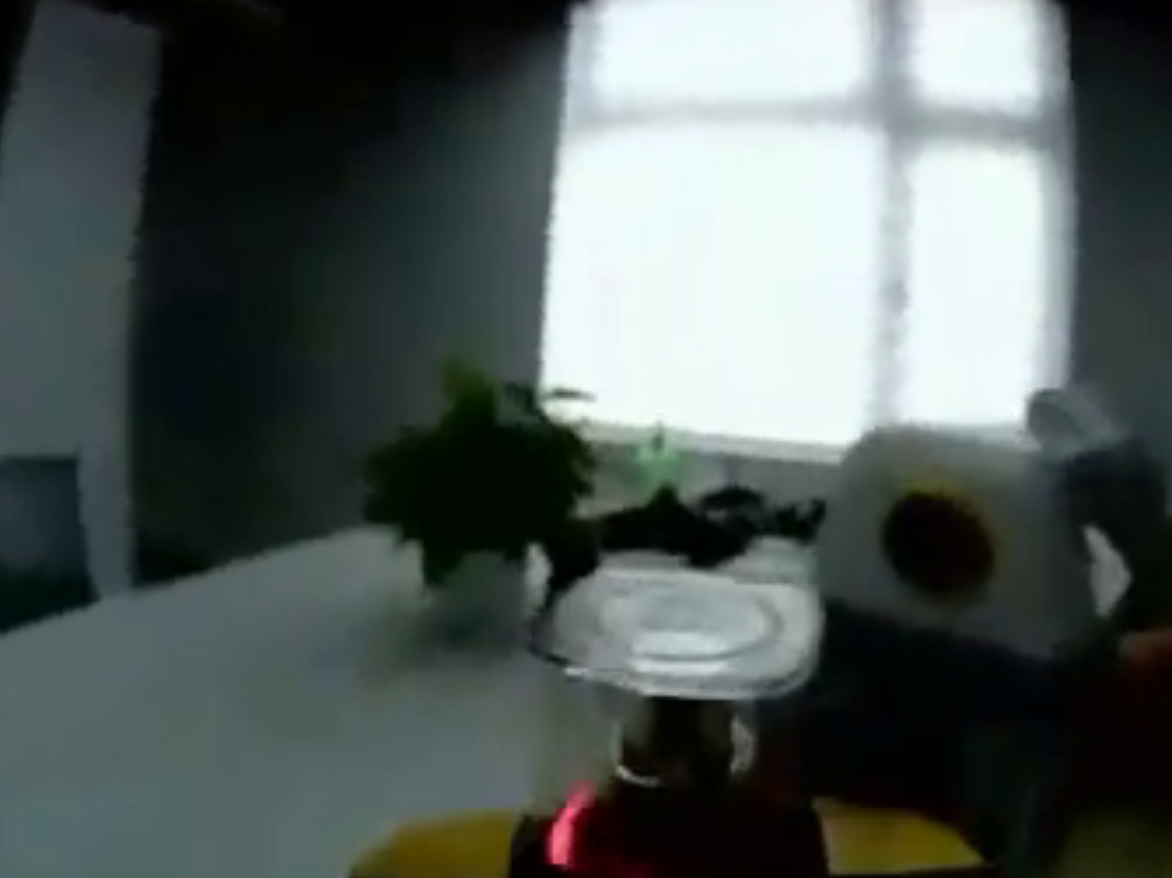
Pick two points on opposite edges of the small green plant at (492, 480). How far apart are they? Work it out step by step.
Real size ≈ 25.0 cm
Endpoints: (429, 425), (557, 538)
Size in the image = √((557 - 429)² + (538 - 425)²) = 171 px
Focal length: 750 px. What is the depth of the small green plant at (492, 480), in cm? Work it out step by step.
Depth = focal length · real size / size in the image = 750 · 25.0 / 171 = 109.6 cm
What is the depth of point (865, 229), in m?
2.145
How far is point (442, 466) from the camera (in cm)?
102.5
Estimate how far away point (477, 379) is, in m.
1.095
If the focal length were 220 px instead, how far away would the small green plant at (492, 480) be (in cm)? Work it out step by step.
Depth = focal length · real size / size in the image = 220 · 25.0 / 171 = 32.2 cm
